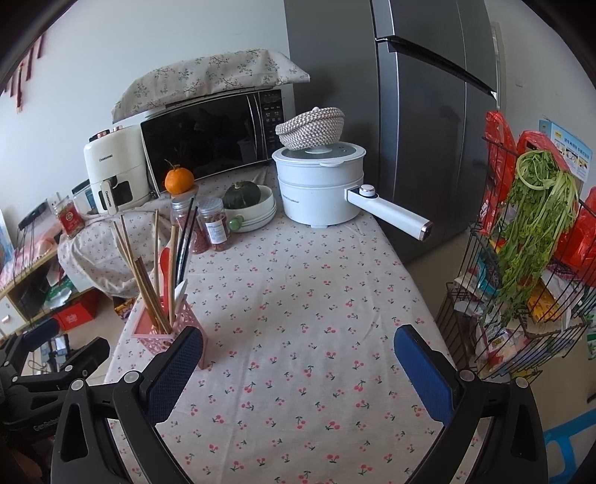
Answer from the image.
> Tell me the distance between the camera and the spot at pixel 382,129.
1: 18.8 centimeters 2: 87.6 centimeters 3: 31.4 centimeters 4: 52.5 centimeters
4: 52.5 centimeters
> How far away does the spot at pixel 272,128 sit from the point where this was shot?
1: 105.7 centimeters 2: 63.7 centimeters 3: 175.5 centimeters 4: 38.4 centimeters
2: 63.7 centimeters
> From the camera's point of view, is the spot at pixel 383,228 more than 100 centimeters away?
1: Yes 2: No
2: No
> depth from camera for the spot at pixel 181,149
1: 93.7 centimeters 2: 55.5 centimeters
2: 55.5 centimeters
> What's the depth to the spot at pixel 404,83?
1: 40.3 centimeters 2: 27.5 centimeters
1: 40.3 centimeters
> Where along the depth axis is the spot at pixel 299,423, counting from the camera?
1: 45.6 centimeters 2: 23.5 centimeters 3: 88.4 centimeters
2: 23.5 centimeters
